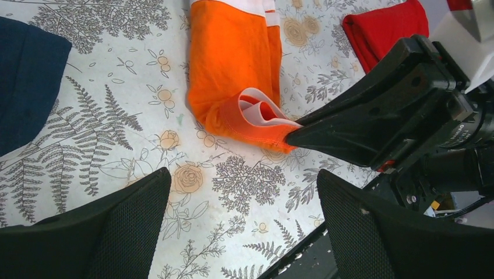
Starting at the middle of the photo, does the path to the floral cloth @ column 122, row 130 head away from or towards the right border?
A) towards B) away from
B) away from
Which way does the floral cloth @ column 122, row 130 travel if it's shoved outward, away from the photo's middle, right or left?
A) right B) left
B) left
